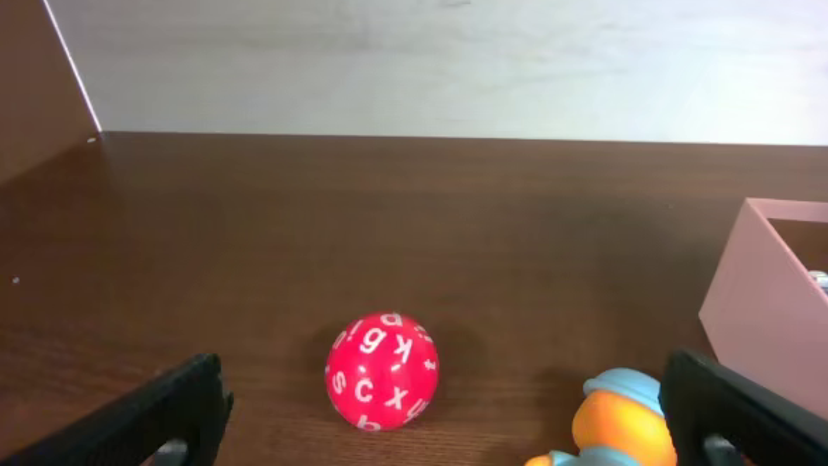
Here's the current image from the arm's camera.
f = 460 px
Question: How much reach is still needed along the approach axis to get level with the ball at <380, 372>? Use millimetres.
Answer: That'd be 105 millimetres.

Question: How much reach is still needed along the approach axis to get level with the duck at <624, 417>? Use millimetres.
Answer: That'd be 85 millimetres.

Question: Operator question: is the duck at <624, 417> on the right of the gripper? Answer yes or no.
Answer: yes

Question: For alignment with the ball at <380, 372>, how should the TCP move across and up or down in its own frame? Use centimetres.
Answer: Go 3.5 centimetres left and 10.6 centimetres down.

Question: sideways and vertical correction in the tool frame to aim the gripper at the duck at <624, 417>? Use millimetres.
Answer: Go 86 millimetres right and 115 millimetres down.

